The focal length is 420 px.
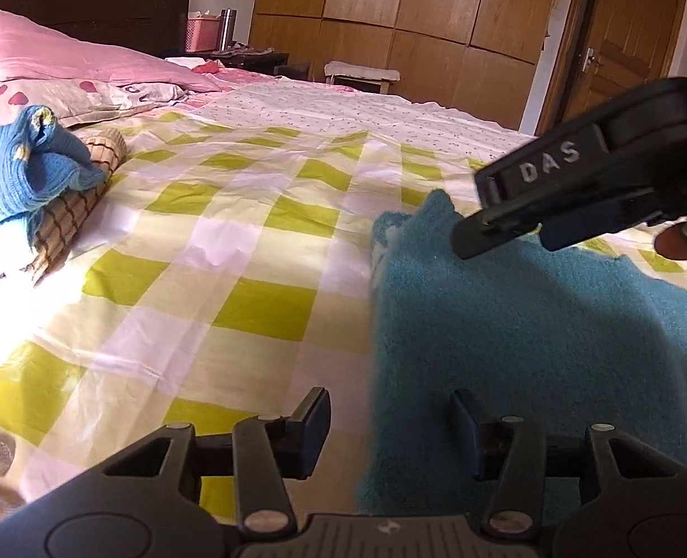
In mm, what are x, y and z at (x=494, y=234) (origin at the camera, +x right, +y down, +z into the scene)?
(64, -20, 169)

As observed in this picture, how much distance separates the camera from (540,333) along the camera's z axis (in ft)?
0.622

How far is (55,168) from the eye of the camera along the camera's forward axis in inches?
8.56

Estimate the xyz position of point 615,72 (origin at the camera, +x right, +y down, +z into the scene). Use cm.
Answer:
(192.4, -155.9, 227.9)

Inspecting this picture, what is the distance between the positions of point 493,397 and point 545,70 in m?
3.009

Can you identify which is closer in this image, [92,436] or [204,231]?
[92,436]

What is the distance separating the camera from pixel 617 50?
7.172 feet

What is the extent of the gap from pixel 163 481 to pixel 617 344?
0.219 m

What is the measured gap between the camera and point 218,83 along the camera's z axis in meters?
1.026

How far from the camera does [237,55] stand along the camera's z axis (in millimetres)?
1377

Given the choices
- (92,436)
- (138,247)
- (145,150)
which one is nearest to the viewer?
(92,436)

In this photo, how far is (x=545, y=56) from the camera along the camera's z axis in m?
2.346

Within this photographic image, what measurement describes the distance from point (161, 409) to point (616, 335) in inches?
9.45

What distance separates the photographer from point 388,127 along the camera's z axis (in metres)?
0.781

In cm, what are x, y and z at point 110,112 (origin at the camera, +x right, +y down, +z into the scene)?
(-42.3, -29.9, 61.8)

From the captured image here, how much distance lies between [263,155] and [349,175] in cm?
10.9

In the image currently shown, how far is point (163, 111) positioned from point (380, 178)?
1.540 ft

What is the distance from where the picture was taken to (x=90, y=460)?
0.143 m

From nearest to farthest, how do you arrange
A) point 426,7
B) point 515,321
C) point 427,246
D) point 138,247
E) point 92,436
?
point 92,436, point 515,321, point 427,246, point 138,247, point 426,7

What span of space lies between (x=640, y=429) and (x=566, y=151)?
132 millimetres

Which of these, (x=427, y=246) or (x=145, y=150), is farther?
(x=145, y=150)

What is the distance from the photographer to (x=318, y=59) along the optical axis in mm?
2169

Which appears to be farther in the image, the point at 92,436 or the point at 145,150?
the point at 145,150
